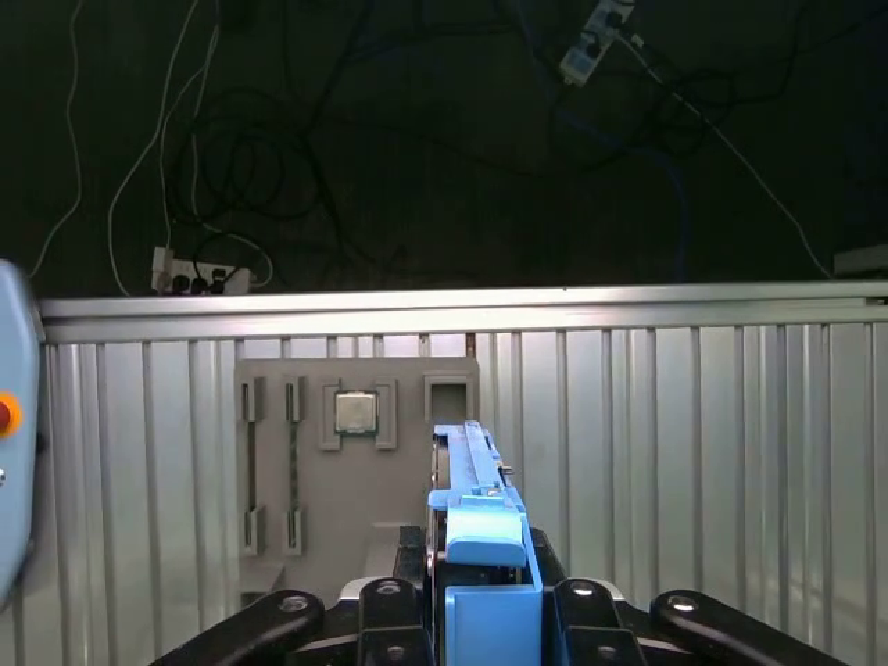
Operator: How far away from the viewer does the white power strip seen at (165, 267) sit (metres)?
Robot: about 1.263 meters
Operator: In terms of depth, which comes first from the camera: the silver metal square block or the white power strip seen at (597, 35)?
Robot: the silver metal square block
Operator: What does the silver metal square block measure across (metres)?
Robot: about 0.035 meters
